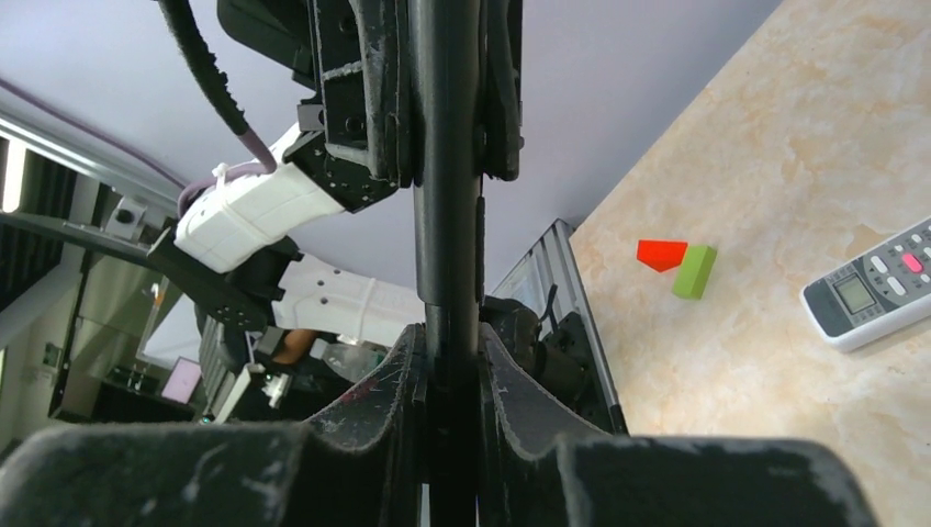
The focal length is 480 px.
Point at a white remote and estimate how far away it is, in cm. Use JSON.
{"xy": [867, 299], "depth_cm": 29.9}
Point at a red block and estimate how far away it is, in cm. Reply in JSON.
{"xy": [661, 253], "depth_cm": 48.6}
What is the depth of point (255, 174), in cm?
34.1
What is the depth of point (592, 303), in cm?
58.4
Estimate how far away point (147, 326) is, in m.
3.307
